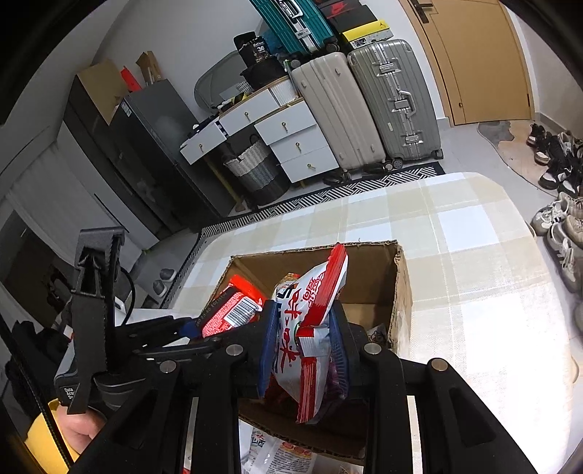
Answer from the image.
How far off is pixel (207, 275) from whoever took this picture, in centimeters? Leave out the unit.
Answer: 48.4
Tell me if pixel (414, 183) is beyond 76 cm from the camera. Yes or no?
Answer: No
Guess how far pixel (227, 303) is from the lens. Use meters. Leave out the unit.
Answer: 0.171
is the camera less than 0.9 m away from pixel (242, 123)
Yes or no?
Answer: No
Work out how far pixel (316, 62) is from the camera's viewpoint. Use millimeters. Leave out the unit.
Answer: 866
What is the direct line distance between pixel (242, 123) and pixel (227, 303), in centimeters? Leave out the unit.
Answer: 144.5
